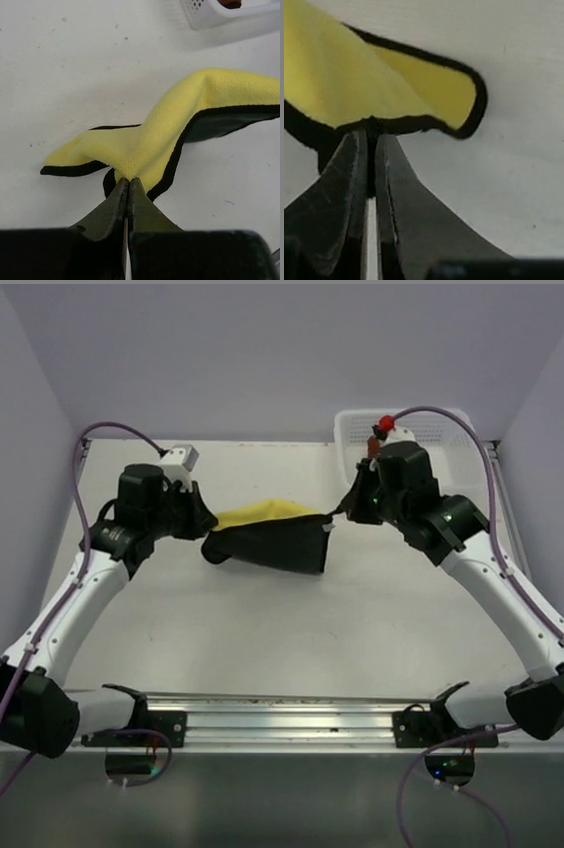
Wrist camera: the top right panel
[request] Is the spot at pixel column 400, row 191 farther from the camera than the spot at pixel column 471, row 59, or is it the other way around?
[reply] the spot at pixel column 471, row 59
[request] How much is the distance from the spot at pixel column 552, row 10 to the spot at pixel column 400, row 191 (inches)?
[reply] 13.6 inches
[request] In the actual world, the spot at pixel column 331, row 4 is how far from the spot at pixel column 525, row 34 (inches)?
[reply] 6.4 inches
